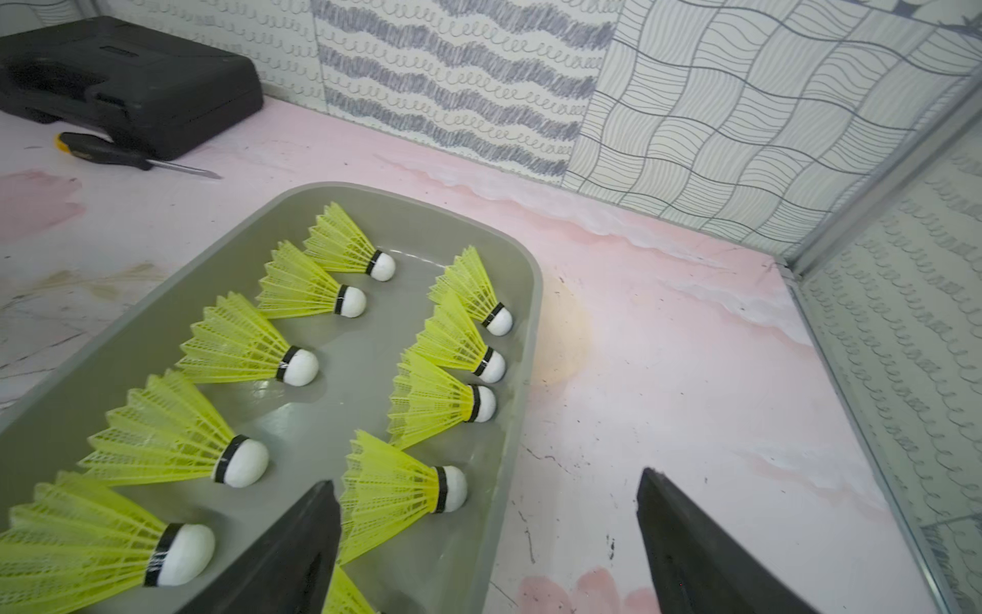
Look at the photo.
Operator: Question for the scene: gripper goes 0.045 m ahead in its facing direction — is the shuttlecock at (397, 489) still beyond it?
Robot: Yep.
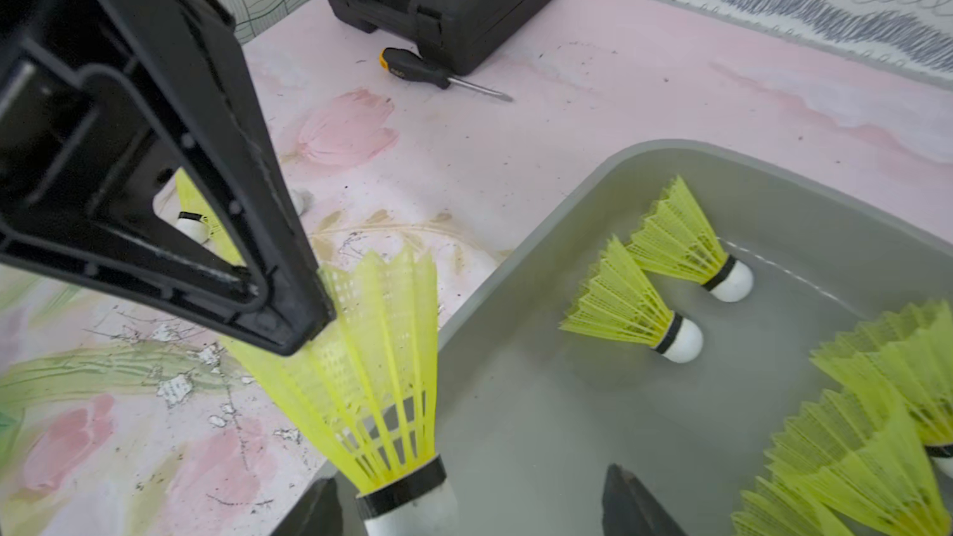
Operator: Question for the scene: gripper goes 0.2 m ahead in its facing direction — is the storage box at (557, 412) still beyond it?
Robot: Nope.
